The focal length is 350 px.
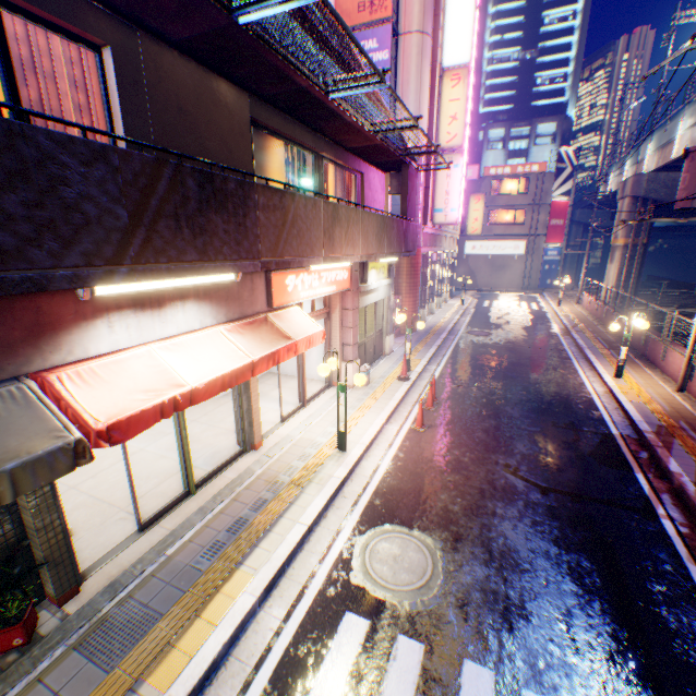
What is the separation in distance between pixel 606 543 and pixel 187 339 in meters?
7.57

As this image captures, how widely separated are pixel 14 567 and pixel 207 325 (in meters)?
3.80

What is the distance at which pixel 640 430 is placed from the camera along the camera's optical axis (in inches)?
354

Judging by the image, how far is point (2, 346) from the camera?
3.45 metres

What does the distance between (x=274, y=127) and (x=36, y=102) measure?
166 inches

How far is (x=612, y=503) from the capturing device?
6.72 metres

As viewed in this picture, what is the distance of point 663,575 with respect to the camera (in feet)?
17.2

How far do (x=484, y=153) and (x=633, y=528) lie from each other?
68337 millimetres

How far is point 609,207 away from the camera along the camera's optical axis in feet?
142

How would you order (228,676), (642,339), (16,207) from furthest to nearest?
(642,339) > (228,676) > (16,207)

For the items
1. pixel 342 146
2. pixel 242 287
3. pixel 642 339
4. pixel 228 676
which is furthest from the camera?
pixel 642 339

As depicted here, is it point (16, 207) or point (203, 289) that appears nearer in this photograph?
point (16, 207)

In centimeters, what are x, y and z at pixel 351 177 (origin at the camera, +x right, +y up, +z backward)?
(12, 571, -1168)

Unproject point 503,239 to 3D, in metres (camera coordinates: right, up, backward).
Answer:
(17.06, 11.91, -38.36)

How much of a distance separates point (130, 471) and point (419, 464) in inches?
223

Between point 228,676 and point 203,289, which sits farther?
point 203,289

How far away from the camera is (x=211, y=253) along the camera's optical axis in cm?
433

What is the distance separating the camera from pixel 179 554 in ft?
17.6

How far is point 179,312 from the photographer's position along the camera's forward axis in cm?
530

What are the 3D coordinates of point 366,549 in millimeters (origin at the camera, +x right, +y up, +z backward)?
(292, -3293, -5706)

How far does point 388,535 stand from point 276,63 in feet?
25.9

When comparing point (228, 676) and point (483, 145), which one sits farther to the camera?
point (483, 145)

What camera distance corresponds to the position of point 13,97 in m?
3.59
